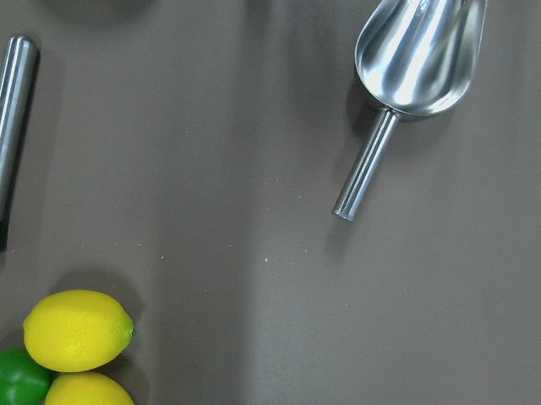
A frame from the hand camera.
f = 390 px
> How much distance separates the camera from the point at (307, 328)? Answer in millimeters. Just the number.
357
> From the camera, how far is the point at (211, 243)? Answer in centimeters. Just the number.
36.1
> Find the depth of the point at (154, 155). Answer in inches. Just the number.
14.3
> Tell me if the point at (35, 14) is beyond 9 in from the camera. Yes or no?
yes
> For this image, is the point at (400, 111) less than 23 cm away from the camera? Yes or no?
no
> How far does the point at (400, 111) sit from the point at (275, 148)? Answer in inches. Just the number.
4.4
